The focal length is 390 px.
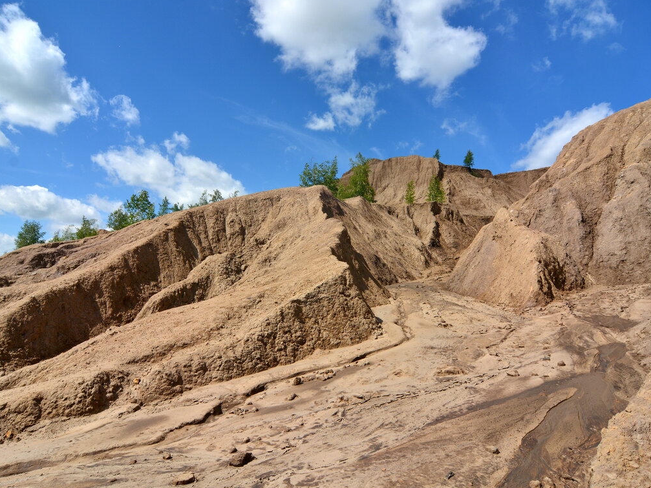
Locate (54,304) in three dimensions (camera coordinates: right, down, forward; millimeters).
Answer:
(-9148, 2053, 13225)

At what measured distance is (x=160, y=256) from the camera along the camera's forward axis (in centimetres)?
1662

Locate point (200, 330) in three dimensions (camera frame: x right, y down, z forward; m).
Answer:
(-3.35, 2.32, 10.53)

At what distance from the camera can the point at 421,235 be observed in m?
34.3

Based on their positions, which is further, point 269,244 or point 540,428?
point 269,244

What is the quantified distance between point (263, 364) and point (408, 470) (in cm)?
556

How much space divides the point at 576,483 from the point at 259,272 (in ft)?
42.2

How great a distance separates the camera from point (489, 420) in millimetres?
6103

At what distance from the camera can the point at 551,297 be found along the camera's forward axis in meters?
14.2

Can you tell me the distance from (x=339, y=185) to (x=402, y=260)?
30.9m

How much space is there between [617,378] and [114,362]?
1081 cm

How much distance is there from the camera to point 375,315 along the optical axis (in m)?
13.5

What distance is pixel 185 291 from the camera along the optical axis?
47.5 ft

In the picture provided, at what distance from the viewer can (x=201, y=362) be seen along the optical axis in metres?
9.28

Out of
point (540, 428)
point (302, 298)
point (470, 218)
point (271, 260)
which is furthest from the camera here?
point (470, 218)

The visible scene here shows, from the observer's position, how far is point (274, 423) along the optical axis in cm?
702

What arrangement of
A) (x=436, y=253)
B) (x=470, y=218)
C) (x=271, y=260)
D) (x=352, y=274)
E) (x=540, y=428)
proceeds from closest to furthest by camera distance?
(x=540, y=428) → (x=352, y=274) → (x=271, y=260) → (x=436, y=253) → (x=470, y=218)

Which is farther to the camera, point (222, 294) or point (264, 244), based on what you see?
point (264, 244)

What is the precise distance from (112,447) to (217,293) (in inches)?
337

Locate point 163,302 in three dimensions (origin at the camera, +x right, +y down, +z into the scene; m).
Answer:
(-5.75, 2.09, 13.95)

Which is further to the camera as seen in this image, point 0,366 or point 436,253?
point 436,253

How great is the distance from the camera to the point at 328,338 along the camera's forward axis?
36.4 feet

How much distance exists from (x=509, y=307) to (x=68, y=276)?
53.6 feet
